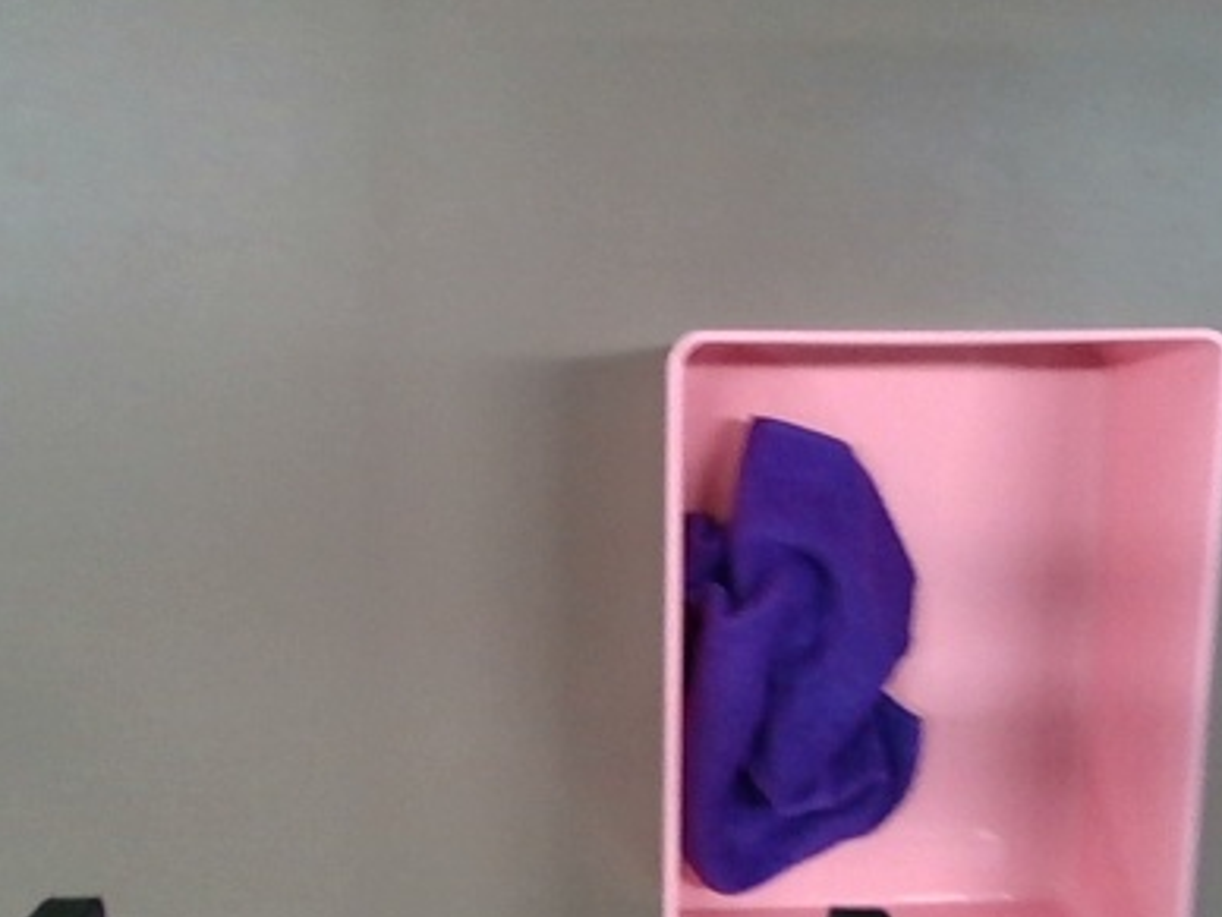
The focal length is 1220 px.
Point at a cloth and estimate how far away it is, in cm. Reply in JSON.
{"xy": [798, 590], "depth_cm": 58.0}
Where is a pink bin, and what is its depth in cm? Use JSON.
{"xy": [1050, 464], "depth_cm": 61.7}
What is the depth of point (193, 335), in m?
0.596
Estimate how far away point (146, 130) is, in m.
0.581
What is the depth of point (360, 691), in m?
0.626
